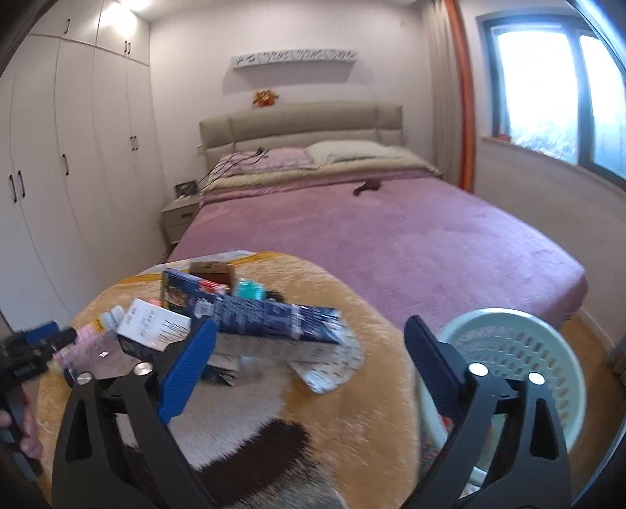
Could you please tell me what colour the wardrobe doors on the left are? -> The wardrobe doors are white.
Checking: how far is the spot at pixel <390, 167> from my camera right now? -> 1.606 m
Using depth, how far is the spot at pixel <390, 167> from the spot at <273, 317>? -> 1.677 m
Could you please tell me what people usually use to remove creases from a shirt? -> A clothes iron.
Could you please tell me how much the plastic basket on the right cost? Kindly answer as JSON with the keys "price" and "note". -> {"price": null, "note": "The price of the basket can't be told from the photo."}
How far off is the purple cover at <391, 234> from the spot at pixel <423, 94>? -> 2.180 m
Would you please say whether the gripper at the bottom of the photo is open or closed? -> The gripper is open, with its two fingers spread apart.
